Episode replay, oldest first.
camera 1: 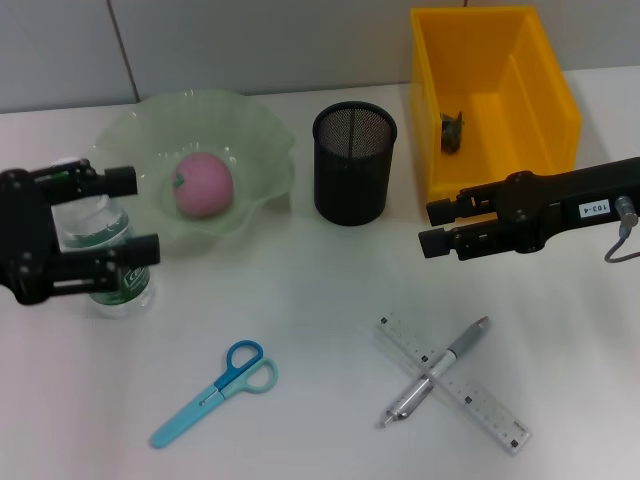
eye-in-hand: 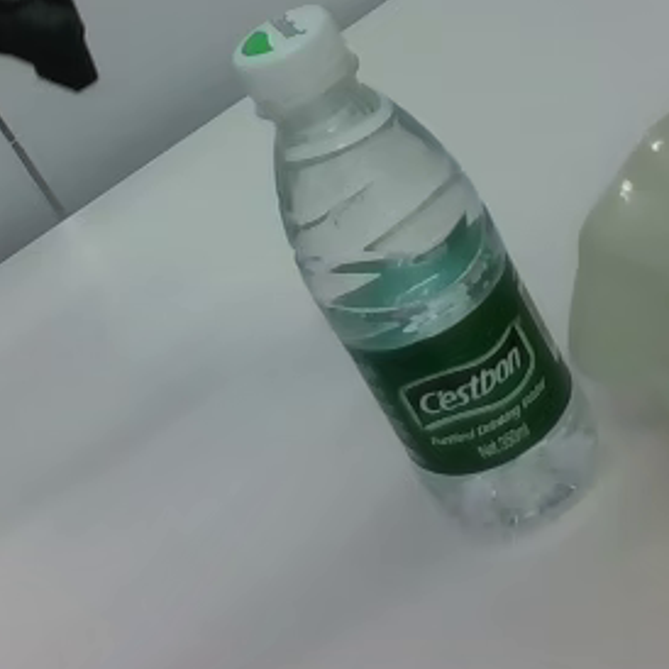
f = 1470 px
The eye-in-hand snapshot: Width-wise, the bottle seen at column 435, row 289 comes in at 5.7 cm.
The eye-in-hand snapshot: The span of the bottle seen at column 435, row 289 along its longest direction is 18.2 cm.
